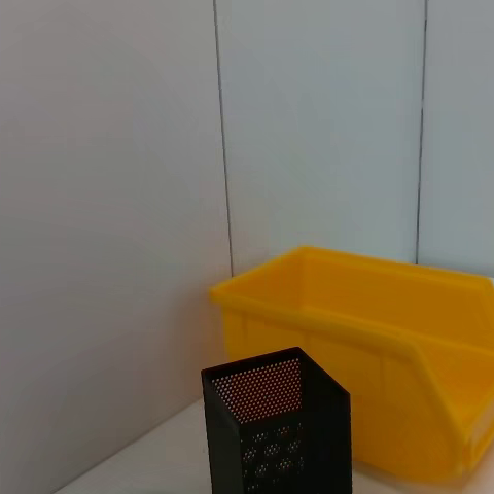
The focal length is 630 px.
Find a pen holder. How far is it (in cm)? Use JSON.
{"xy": [280, 432], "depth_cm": 36.1}
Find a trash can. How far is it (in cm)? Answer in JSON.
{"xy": [398, 350], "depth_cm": 41.8}
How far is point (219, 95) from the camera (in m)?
0.538
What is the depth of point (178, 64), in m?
0.497
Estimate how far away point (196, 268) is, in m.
0.550
